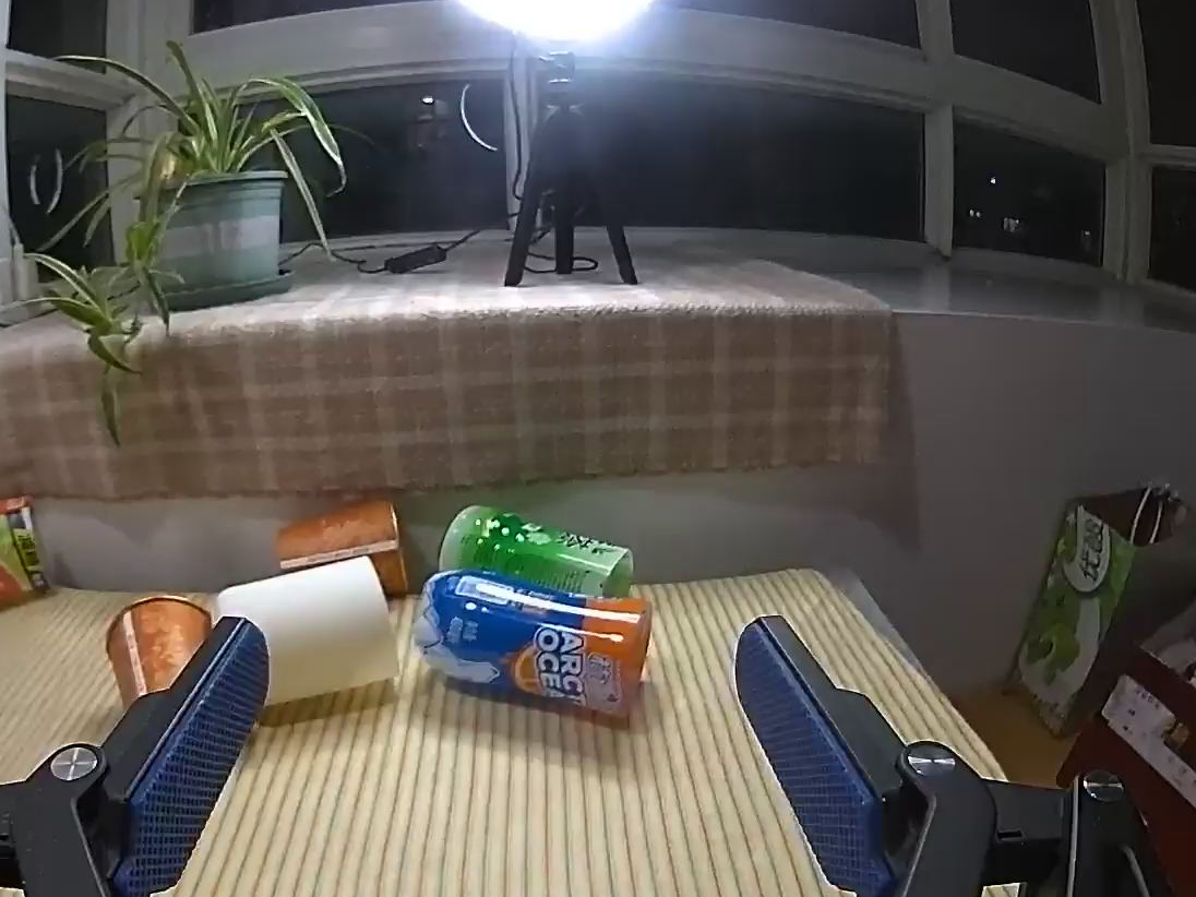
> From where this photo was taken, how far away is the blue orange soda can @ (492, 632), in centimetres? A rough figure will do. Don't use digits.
thirty-four centimetres
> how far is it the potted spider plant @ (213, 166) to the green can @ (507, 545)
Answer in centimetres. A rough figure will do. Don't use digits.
forty-two centimetres
